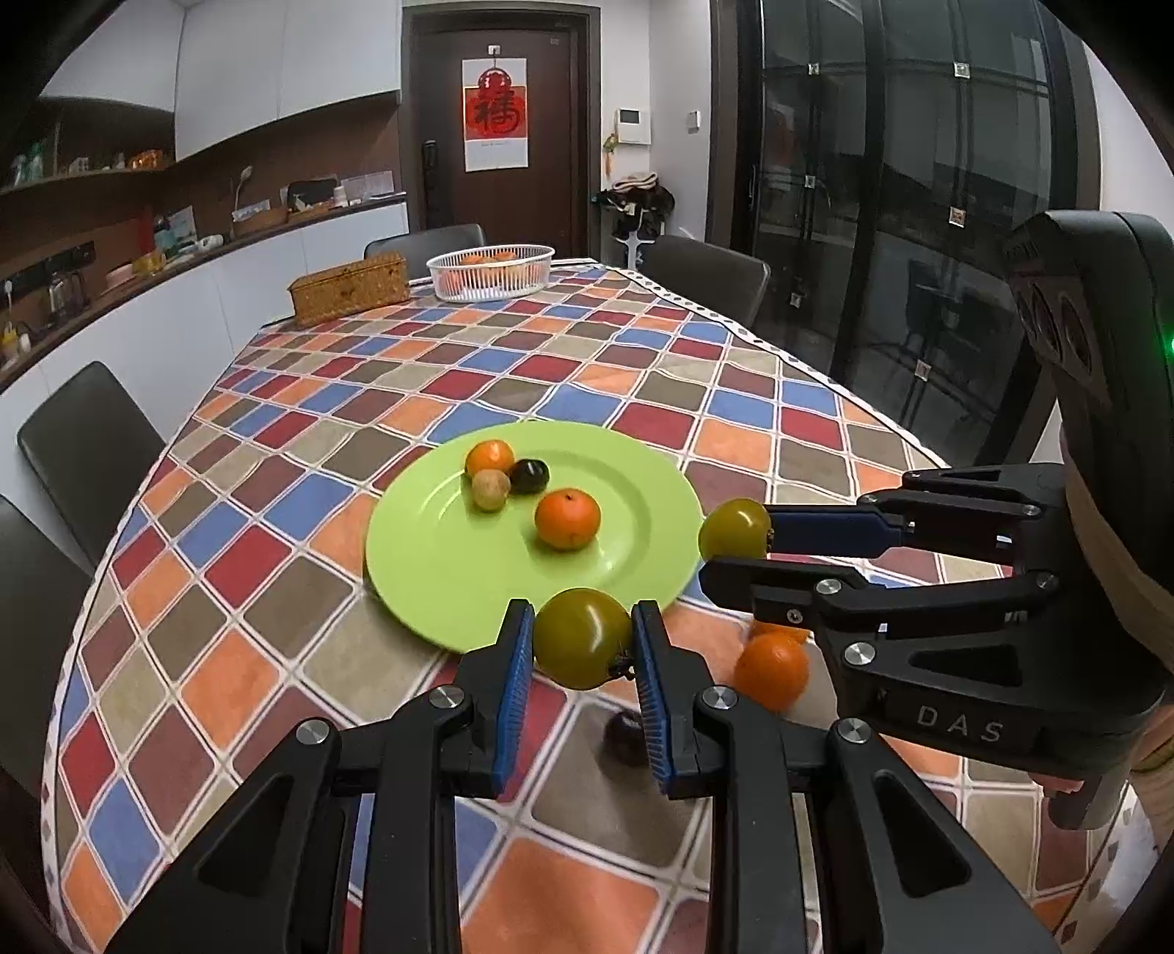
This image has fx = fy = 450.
Query: How wide does the green tomato near (580, 627) measure?
1: 0.045 metres
2: 0.024 metres
3: 0.084 metres
4: 0.013 metres
Result: 2: 0.024 metres
Query: Is it the wicker box near (373, 282) or the green tomato near (580, 627) that's closer to the camera?
1: the green tomato
2: the wicker box
Result: 1: the green tomato
